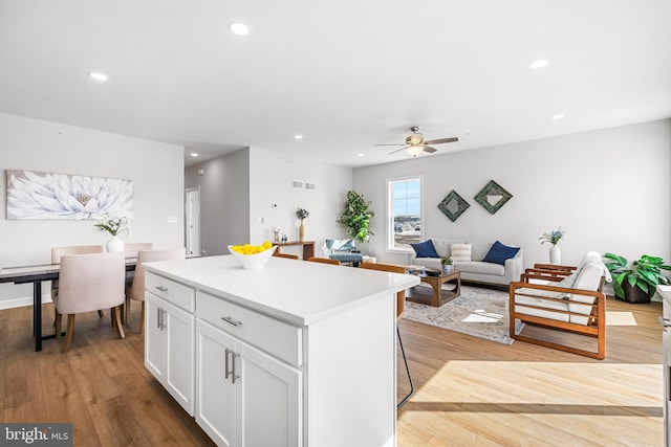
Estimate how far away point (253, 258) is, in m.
1.97
